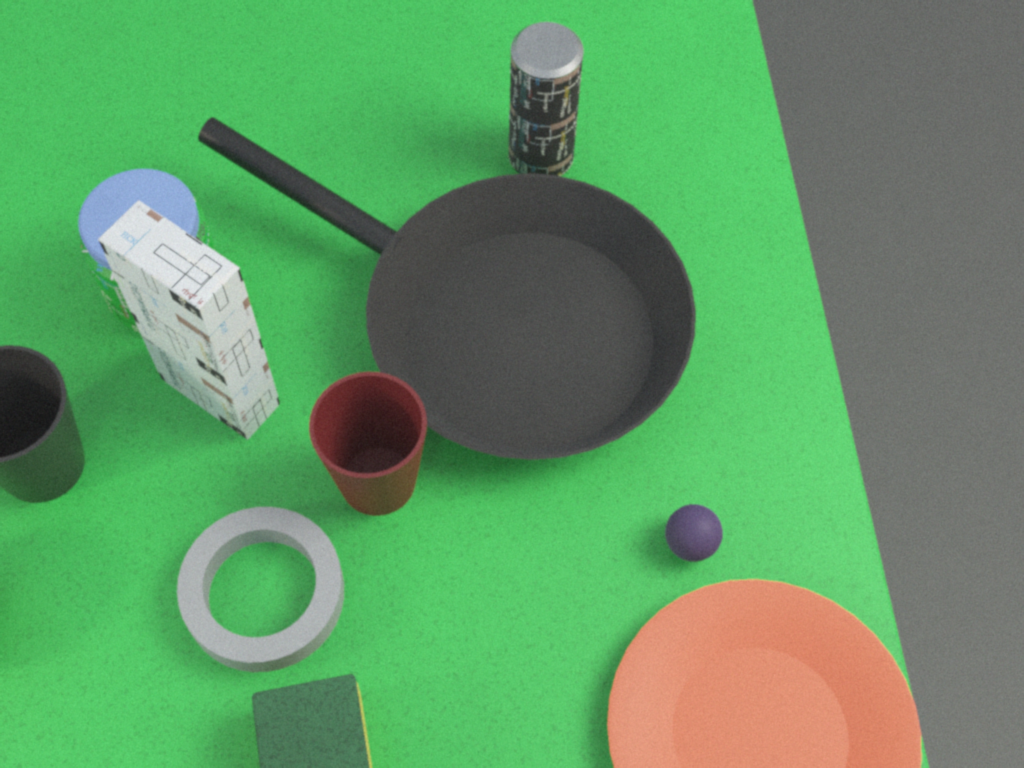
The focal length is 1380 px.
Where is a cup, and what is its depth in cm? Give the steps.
Pixel: (370, 439)
Edge pixels: (351, 506), (378, 372)
Size in the image = sqrt((378 - 351)^2 + (506 - 372)^2) = 137 px
Real size ≈ 9.8 cm
Depth = focal length * real size / size in the image = 1380 * 9.8 / 137 = 98.7 cm
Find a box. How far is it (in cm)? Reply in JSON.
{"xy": [192, 317], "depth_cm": 85.7}
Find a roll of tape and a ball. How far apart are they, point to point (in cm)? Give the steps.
Roll of tape: at (235, 539), depth ≈ 94.7 cm
Ball: at (694, 532), depth ≈ 93.4 cm
Gap in the image plane ≈ 31.3 cm
Depth gap = 94.7 - 93.4 = 1.3 cm
Total distance = sqrt(gap in the image plane^2 + depth gap^2) = sqrt(31.3^2 + 1.3^2) = 31.3 cm
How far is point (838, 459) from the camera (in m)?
1.00
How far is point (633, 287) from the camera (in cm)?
106.2
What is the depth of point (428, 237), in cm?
105.3
